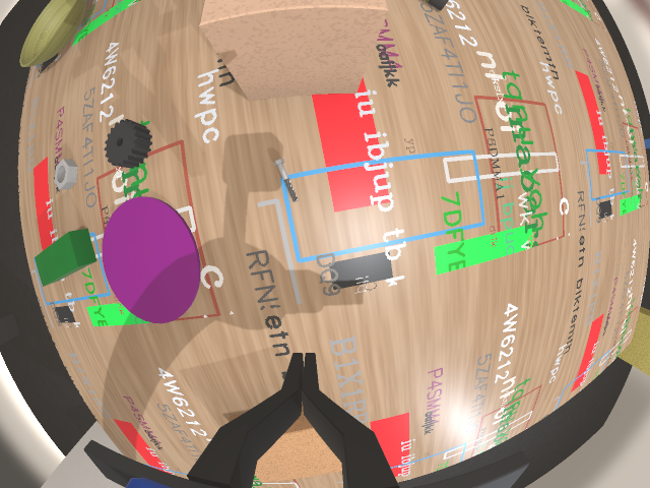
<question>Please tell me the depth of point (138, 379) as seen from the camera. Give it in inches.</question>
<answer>Close to 7.5 in.</answer>
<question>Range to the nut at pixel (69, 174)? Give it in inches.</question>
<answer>About 5.8 in from the camera.</answer>
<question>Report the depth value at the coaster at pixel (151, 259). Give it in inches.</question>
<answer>Estimated at 6.6 in.</answer>
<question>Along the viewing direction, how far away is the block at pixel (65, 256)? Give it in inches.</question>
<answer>5.7 in, roughly.</answer>
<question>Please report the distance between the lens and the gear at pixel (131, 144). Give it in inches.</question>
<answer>Depth: 5.5 in.</answer>
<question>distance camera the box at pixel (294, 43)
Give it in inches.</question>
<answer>I'd estimate 3.7 in.</answer>
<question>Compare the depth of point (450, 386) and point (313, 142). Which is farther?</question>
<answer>Point (450, 386), it's more distant.</answer>
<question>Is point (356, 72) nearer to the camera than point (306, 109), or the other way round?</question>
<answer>Point (356, 72), I think.</answer>
